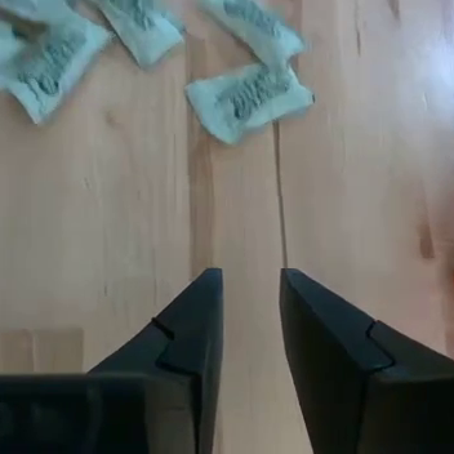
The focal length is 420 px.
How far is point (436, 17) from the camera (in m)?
0.256
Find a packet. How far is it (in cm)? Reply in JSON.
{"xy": [239, 99], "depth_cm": 19.9}
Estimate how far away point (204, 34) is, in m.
0.206
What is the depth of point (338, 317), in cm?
7.7
